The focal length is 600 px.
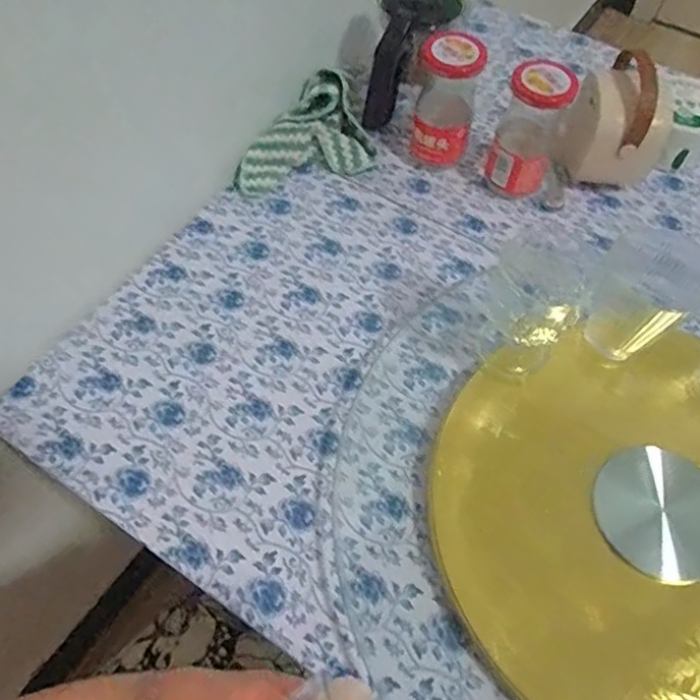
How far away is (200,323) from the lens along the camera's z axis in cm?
53.0

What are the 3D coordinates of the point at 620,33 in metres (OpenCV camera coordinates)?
(0.818, -0.960, 1.807)

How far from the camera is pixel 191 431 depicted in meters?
0.48

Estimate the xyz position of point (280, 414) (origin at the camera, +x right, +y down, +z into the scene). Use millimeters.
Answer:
(-57, 53, 489)

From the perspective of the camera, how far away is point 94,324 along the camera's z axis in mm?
528

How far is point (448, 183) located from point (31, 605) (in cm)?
70.9

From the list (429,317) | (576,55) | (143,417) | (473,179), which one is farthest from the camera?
(576,55)

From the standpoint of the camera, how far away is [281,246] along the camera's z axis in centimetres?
58.2

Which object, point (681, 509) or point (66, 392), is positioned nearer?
point (681, 509)

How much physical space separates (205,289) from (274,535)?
0.23 meters

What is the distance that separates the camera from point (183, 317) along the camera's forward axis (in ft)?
1.75

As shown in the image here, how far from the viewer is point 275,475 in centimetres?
46.3

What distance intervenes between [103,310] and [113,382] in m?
0.07

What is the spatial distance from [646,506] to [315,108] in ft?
1.59

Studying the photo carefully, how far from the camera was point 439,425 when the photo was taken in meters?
0.48

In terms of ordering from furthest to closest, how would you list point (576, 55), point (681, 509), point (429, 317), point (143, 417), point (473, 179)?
1. point (576, 55)
2. point (473, 179)
3. point (429, 317)
4. point (143, 417)
5. point (681, 509)

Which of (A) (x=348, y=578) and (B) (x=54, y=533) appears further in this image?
(B) (x=54, y=533)

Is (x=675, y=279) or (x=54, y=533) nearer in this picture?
(x=675, y=279)

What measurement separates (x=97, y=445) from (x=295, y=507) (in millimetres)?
165

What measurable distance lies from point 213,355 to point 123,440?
0.10 m

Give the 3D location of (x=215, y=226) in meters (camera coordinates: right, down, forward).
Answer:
(-0.132, -0.121, 0.586)

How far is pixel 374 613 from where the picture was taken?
41.3 cm

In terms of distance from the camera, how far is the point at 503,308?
443 mm
